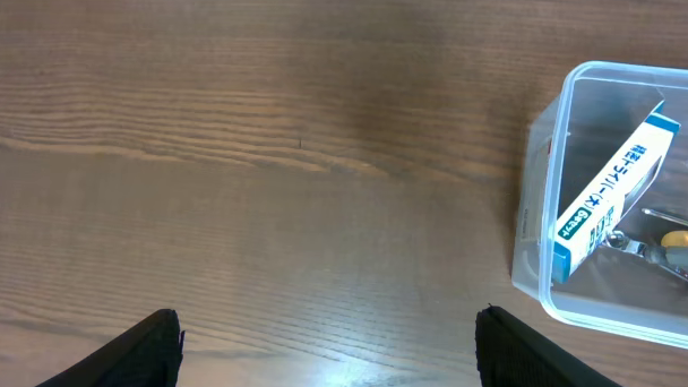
Q1. Tell me the distance from the viewpoint to the surface at (x=381, y=215). Answer in centimeters. Reply in plain English.
A1. Relative to the camera, the surface at (x=381, y=215) sits at a depth of 36.1 cm.

Q2. For this image, determine the depth of the surface at (x=671, y=190). Answer in centimeters. Reply in plain English.
A2. The surface at (x=671, y=190) is at a depth of 33.7 cm.

Q3. what depth is the surface at (x=539, y=163) at
Answer in centimeters. Reply in plain English.
A3. From the viewpoint of this photo, the surface at (x=539, y=163) is 30.6 cm away.

Q4. Check: the surface at (x=622, y=368) nearer than 23 cm to camera?
A4. Nope

